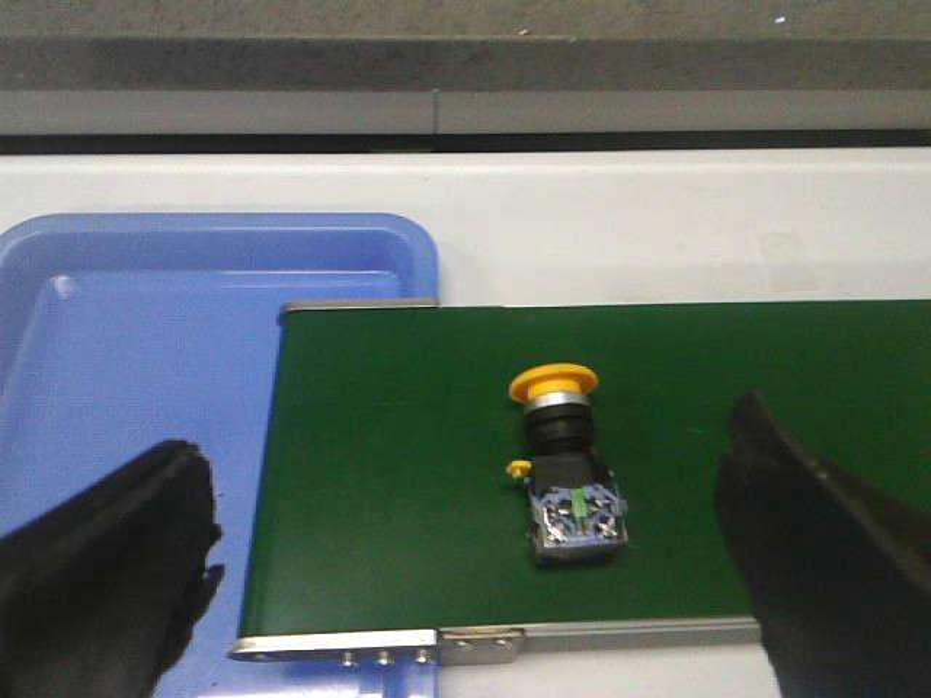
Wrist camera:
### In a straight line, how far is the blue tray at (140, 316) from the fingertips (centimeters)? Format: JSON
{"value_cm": 35.6}

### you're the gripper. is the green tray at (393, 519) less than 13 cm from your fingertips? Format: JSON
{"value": false}

